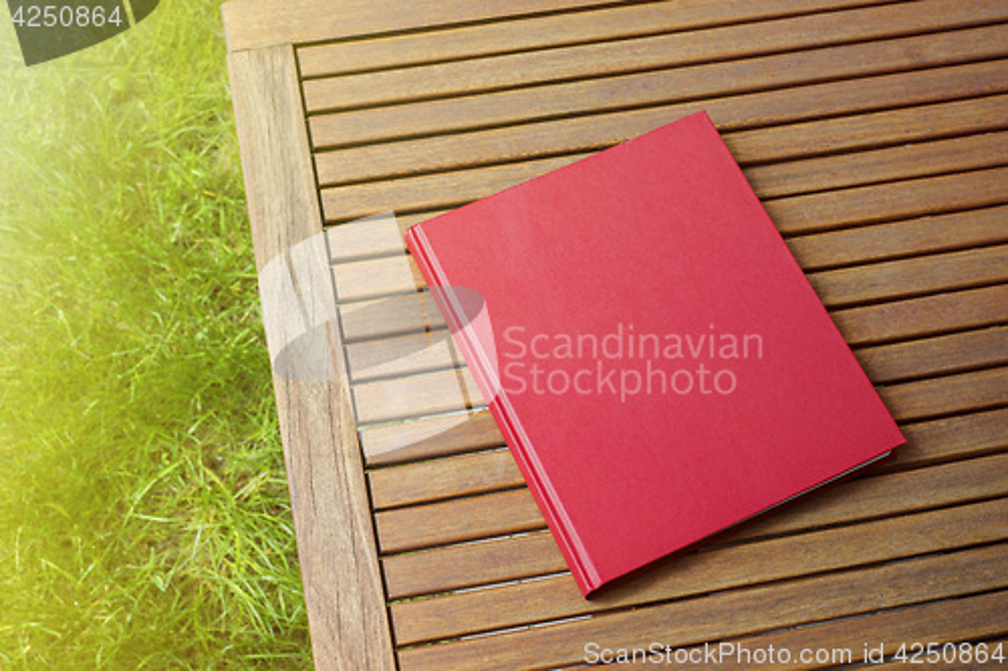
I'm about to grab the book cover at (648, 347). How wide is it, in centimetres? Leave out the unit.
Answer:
22.9
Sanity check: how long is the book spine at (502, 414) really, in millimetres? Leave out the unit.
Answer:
264
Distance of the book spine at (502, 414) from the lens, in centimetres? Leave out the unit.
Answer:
88.1
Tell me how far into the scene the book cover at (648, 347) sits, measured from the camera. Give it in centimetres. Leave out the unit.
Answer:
89.1
